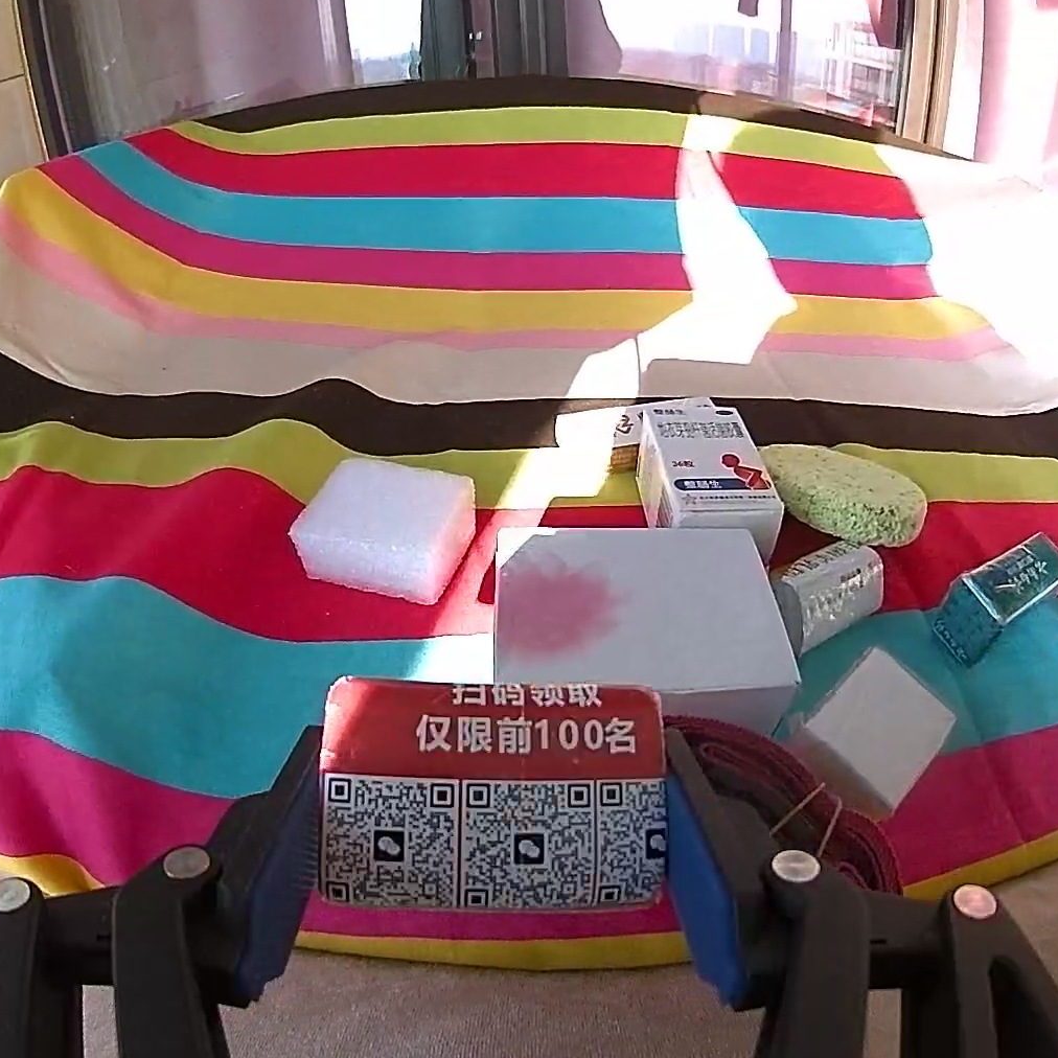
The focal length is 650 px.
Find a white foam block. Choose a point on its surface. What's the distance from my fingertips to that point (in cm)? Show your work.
Where the fingertips would meet: pixel (492, 740), depth ~ 13.1 cm
White foam block: pixel (383, 527), depth ~ 22.7 cm
Ahead = object depth - fingertip depth = 22.7 - 13.1 = 9.6 cm
Right of the fingertips ~ -3.9 cm
Down from the fingertips ~ -5.1 cm
Distance = sqrt(ahead**2 + right**2 + down**2) = sqrt(9.6**2 + (-3.9)**2 + (-5.1)**2) = 11.5 cm
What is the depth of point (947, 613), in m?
0.202
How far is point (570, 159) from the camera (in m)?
0.438
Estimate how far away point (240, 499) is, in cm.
23.9
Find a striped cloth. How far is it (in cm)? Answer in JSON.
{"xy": [98, 644], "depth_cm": 17.8}
